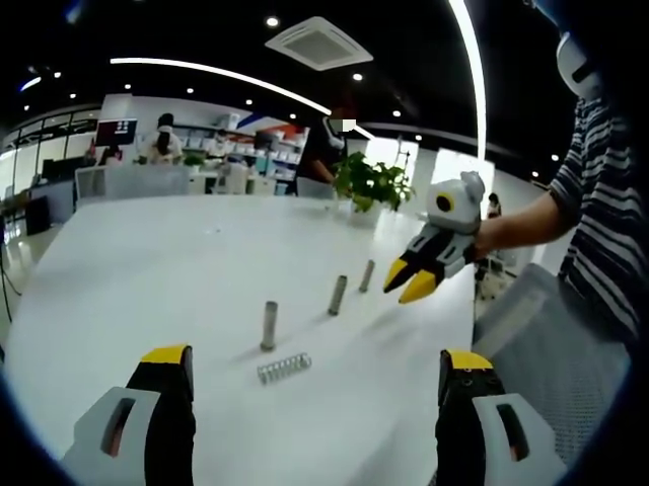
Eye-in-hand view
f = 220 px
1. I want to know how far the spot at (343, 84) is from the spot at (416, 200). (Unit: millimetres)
They're about 2985mm apart.
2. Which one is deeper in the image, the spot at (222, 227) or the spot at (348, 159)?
The spot at (348, 159) is further away.
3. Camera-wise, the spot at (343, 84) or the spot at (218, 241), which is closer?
The spot at (218, 241) sits closer.
